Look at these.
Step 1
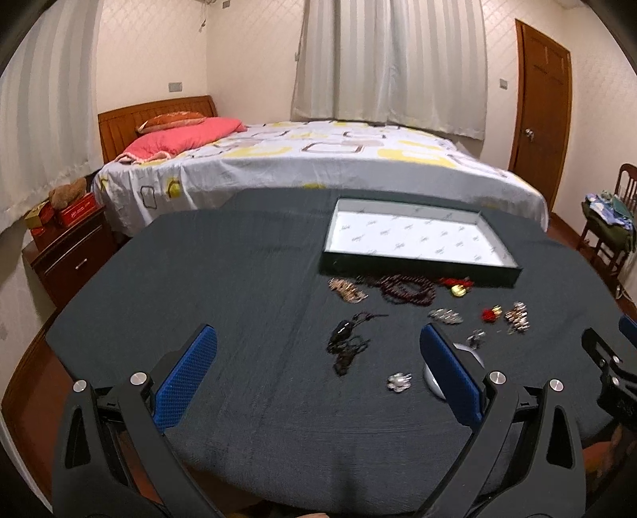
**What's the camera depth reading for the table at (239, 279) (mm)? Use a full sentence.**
The table at (239, 279) appears at a camera distance of 343 mm.

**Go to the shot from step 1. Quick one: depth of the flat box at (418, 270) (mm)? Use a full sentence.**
From where the picture was taken, the flat box at (418, 270) is about 325 mm away.

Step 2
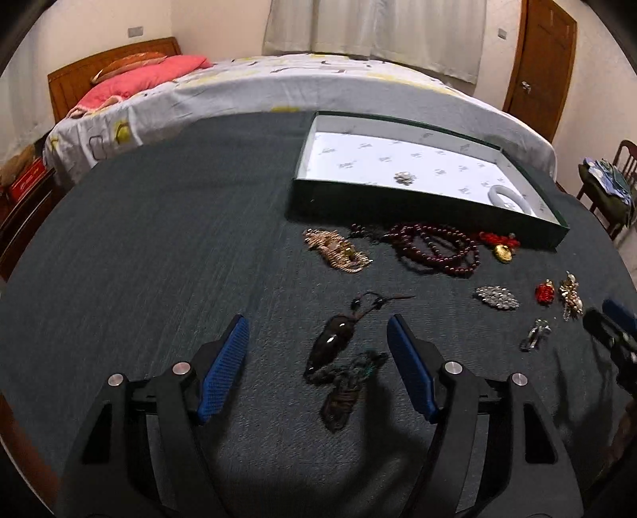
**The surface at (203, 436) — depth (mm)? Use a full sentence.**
Measured from the camera, the surface at (203, 436) is 94 mm away.

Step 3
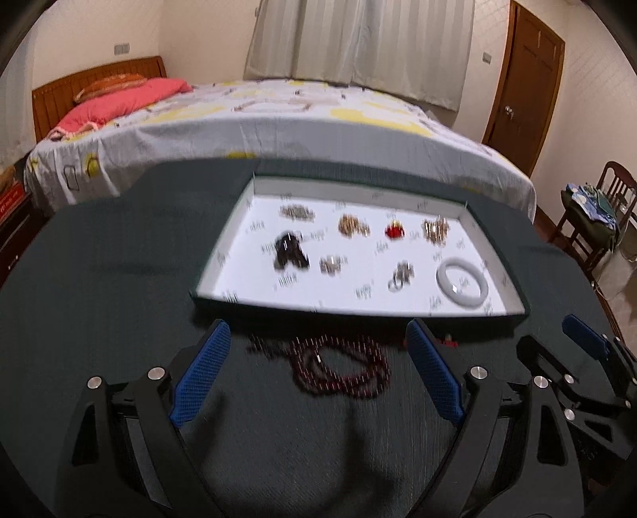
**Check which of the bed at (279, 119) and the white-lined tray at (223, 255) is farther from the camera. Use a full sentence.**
From the camera's viewpoint, the farther of the bed at (279, 119) and the white-lined tray at (223, 255) is the bed.

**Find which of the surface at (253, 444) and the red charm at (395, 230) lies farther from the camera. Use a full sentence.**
Of the surface at (253, 444) and the red charm at (395, 230), the one farther from the camera is the red charm at (395, 230).

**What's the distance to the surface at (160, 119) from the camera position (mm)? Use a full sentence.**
From the lens, the surface at (160, 119) is about 520 mm away.

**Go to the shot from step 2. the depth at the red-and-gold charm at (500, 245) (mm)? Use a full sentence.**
The camera sees the red-and-gold charm at (500, 245) at a depth of 187 mm.

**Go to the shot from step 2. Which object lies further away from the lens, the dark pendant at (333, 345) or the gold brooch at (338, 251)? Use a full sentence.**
Of the two, the dark pendant at (333, 345) and the gold brooch at (338, 251), the farther is the gold brooch.

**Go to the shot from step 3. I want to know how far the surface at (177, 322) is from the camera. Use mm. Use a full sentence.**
The surface at (177, 322) has a depth from the camera of 183 mm.

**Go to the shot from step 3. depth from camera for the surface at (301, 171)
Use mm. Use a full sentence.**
Seen from the camera, the surface at (301, 171) lies at a depth of 450 mm.

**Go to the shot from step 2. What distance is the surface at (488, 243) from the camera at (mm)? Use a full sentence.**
Measured from the camera, the surface at (488, 243) is 194 mm away.

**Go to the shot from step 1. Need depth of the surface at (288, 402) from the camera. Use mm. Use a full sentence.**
From where the picture was taken, the surface at (288, 402) is about 199 mm away.

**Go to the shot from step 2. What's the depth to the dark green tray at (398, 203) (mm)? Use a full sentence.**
Relative to the camera, the dark green tray at (398, 203) sits at a depth of 188 mm.

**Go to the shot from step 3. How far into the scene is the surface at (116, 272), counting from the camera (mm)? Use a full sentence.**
The surface at (116, 272) lies at roughly 208 mm from the camera.

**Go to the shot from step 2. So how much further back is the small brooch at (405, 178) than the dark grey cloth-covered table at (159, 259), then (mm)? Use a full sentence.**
The depth of the small brooch at (405, 178) minus the depth of the dark grey cloth-covered table at (159, 259) comes out to 82 mm.

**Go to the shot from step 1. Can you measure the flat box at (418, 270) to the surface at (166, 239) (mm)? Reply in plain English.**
Straight-line distance, the flat box at (418, 270) to the surface at (166, 239): 479 mm.

